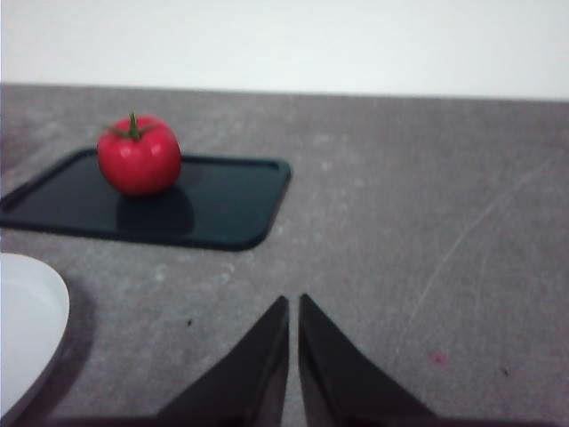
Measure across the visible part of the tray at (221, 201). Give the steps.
Real span ≈ 27.4 cm
Opposite edges: (14, 189), (278, 206)
Span in pixels = sqrt((278 - 14)^2 + (206 - 189)^2) = 265 px
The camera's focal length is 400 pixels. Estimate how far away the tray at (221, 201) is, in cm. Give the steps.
Depth = focal length * real span / span in pixels = 400 * 27.4 / 265 = 41.4 cm
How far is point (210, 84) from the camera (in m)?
0.721
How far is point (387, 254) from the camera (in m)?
0.326
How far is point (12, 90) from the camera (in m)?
0.742
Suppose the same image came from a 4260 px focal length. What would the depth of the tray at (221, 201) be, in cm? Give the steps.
Depth = focal length * real span / span in pixels = 4260 * 27.4 / 265 = 440.5 cm
